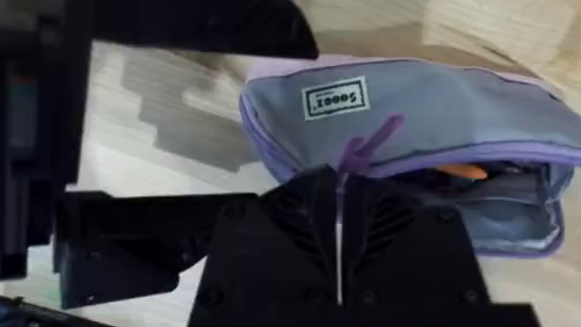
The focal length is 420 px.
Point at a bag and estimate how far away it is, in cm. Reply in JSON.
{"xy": [391, 118], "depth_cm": 23.8}
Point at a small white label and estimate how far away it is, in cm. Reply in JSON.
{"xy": [336, 97], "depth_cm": 25.1}
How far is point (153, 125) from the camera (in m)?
0.32
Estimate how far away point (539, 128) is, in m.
0.23
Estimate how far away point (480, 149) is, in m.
0.23
